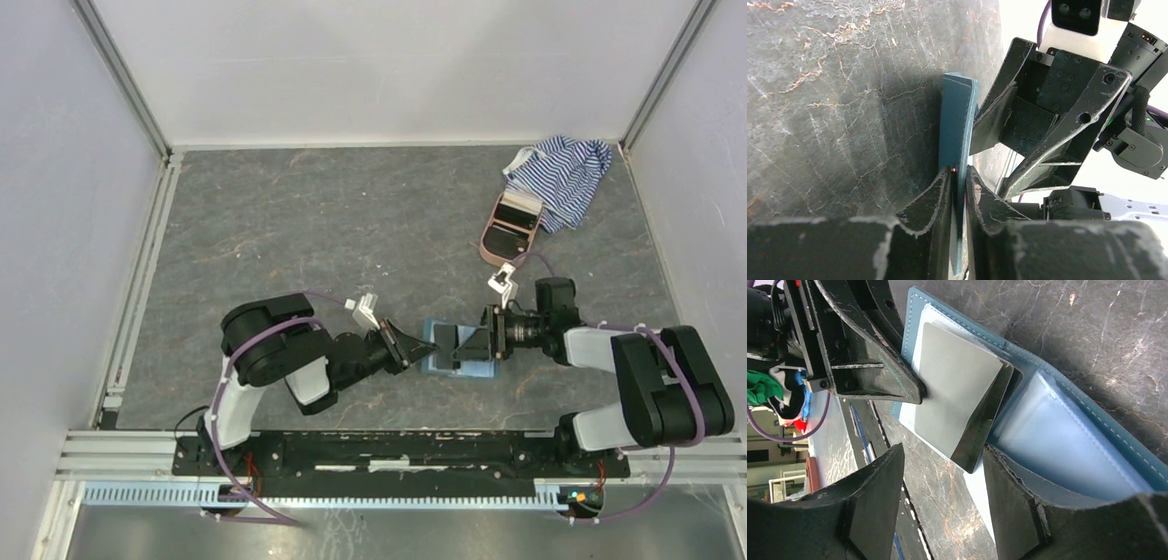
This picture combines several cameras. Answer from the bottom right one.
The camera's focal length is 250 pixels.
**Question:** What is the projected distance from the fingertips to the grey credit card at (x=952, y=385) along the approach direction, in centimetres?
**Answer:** The grey credit card at (x=952, y=385): 2.2 cm.

